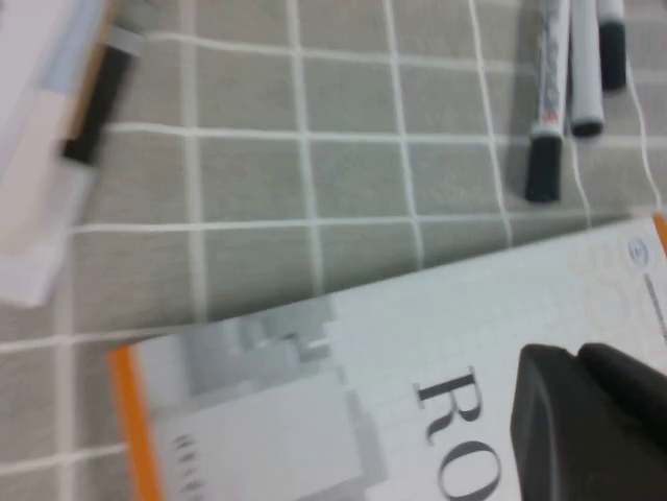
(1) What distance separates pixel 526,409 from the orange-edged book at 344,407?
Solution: 128 mm.
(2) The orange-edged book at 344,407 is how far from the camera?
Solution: 230 mm.
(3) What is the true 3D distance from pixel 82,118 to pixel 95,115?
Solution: 5 mm.
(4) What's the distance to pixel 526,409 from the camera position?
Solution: 109 mm.
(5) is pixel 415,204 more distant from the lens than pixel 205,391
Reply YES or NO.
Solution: YES.
